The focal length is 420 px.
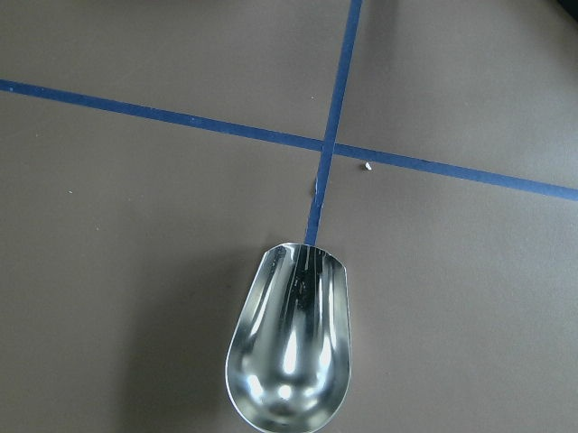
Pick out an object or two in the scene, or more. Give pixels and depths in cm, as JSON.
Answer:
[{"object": "metal scoop", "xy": [291, 346], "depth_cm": 34.1}]

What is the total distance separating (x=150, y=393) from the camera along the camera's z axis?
0.359 meters

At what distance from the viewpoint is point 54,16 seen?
37.4 centimetres

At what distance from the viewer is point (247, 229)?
0.368 m

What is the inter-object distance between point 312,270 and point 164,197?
0.145 meters

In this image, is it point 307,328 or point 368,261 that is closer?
point 307,328

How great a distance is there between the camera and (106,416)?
0.357m

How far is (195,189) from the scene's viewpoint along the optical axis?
0.368 m

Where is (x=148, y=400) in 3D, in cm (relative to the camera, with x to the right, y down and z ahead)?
(-12.2, 16.0, 35.9)

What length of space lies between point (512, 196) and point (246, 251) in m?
0.242

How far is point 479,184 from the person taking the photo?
37.3 centimetres

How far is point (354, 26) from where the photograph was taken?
37.8 centimetres

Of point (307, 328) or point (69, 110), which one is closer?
point (307, 328)

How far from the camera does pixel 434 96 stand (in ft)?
1.234

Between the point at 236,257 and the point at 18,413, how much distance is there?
0.751ft

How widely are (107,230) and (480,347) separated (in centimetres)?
34.2

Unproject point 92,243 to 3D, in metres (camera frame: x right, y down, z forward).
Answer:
(-0.172, 0.024, 0.365)
